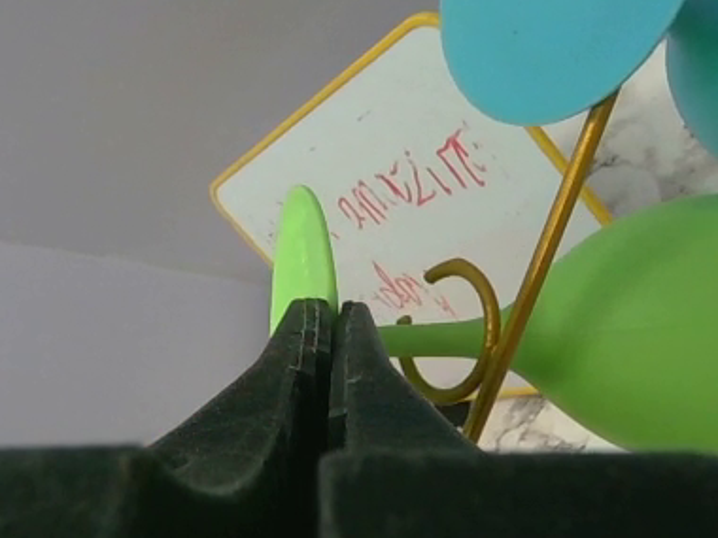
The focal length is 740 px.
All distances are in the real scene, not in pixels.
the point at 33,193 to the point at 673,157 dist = 65 cm
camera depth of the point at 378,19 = 55 cm
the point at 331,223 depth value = 58 cm
